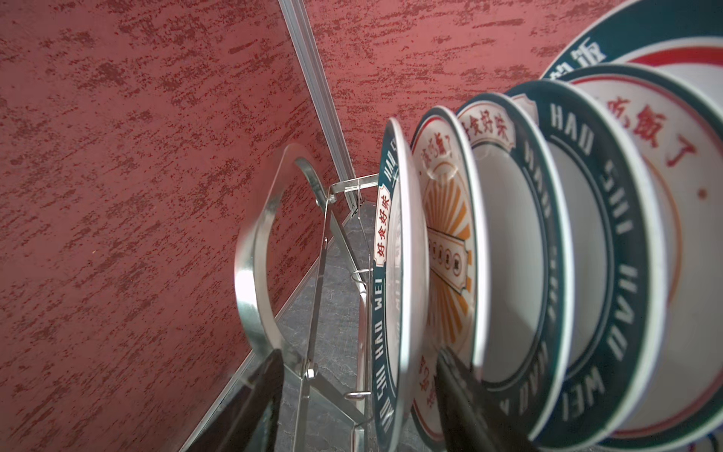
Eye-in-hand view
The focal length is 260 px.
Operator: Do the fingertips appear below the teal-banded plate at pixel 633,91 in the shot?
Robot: Yes.
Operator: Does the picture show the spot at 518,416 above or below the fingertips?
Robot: Below.
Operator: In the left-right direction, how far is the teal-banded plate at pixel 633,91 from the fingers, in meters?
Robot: Right 0.117m.
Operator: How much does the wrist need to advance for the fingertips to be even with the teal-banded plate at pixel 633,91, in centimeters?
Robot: 5.5cm.
